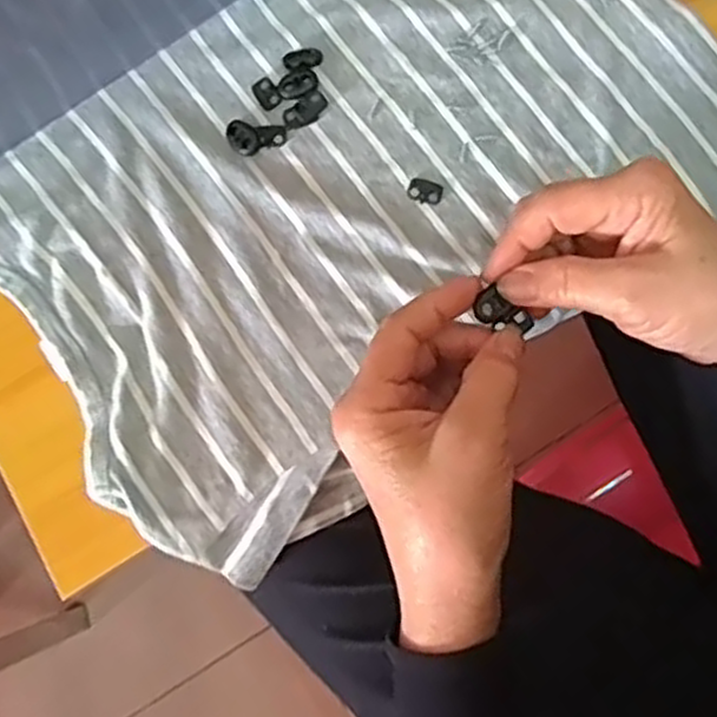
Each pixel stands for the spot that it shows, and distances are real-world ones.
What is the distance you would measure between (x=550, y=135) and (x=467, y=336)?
138mm

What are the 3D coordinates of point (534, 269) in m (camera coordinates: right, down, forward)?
(0.075, -0.038, 0.344)

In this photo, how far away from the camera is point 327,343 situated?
0.430 meters

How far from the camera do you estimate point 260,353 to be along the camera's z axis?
0.433 meters

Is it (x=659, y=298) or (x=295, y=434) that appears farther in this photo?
(x=295, y=434)

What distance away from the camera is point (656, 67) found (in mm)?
423

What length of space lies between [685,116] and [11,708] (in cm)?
85.2

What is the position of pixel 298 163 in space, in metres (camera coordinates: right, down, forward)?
(-0.031, -0.106, 0.441)

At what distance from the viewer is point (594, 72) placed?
1.402ft

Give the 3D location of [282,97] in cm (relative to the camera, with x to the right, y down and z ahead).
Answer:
(-4.1, -14.3, 44.4)

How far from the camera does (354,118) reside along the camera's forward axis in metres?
0.441

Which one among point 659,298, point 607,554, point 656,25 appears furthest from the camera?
point 607,554

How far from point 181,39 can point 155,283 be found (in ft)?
0.457

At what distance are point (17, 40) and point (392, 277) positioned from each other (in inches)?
9.73

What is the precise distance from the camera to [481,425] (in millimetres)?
323

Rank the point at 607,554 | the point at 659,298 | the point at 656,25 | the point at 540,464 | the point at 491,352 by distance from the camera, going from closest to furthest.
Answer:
the point at 659,298, the point at 491,352, the point at 656,25, the point at 607,554, the point at 540,464

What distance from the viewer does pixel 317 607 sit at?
45.9cm

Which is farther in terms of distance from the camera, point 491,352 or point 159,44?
point 159,44

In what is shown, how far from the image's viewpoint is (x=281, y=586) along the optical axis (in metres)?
0.465

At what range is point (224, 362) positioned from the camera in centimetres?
43.3

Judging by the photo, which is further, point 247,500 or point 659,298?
point 247,500

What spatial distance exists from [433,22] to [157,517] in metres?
0.295

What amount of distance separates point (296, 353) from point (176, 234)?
9.1 cm
